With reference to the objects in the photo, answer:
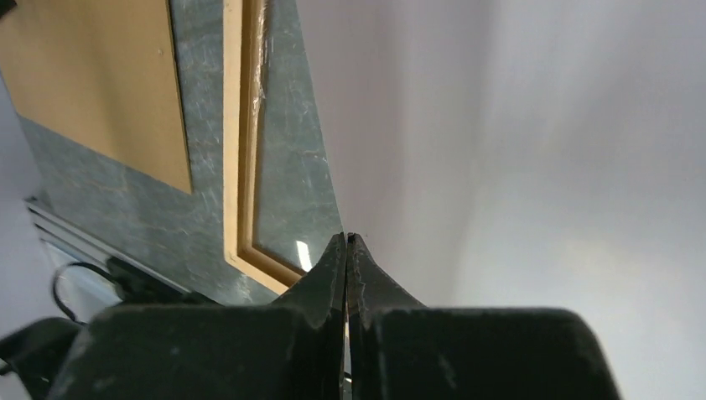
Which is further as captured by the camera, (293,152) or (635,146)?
(293,152)

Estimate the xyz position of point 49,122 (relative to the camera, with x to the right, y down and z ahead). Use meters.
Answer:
(-0.345, -0.089, 0.408)

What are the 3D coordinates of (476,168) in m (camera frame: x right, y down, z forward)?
(0.067, -0.017, 0.196)

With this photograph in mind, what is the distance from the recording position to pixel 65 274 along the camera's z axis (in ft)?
1.950

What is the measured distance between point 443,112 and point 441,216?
2.43 inches

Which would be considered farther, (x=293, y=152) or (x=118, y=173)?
(x=118, y=173)

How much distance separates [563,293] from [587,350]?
19.8cm

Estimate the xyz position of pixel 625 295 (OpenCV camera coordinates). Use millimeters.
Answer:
(140, 49, 184)

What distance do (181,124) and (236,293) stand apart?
17.1 cm

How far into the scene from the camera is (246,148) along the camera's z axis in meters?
0.259

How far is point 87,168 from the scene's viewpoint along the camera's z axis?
0.415m

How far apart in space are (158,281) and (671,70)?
490 millimetres

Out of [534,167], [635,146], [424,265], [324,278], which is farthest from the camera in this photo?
[424,265]

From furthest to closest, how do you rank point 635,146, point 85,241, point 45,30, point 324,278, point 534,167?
point 85,241 > point 45,30 > point 534,167 > point 635,146 > point 324,278

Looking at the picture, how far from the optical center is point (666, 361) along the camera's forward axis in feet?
0.613

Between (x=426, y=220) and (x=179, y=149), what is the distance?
0.221 metres

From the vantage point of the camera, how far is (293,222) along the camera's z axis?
281 millimetres

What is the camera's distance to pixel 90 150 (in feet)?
1.296

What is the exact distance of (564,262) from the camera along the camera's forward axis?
193mm

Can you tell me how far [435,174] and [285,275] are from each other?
0.512 feet

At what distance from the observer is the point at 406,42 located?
0.186 metres

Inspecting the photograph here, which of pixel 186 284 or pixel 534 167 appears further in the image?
pixel 186 284

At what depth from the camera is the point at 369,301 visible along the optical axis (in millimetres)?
79
